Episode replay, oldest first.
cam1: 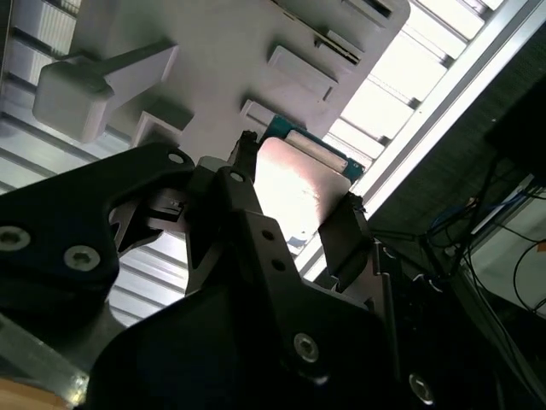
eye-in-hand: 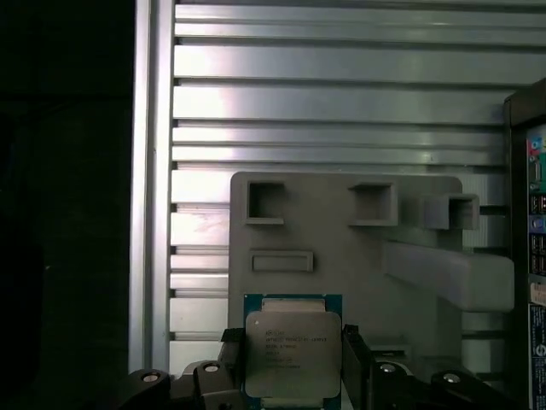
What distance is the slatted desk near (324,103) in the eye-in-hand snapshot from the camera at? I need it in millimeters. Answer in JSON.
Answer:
{"value_mm": 324}
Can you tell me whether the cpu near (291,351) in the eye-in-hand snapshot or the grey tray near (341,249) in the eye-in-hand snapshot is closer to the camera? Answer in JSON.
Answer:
{"value": "cpu"}
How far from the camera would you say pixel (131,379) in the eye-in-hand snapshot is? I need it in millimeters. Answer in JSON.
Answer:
{"value_mm": 103}
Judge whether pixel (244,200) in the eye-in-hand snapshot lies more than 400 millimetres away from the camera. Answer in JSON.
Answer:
{"value": false}
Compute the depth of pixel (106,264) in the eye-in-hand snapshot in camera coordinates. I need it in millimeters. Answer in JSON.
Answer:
{"value_mm": 1133}
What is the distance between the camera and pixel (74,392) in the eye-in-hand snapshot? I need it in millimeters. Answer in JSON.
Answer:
{"value_mm": 1121}
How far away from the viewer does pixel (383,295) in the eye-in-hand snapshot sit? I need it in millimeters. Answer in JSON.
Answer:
{"value_mm": 313}
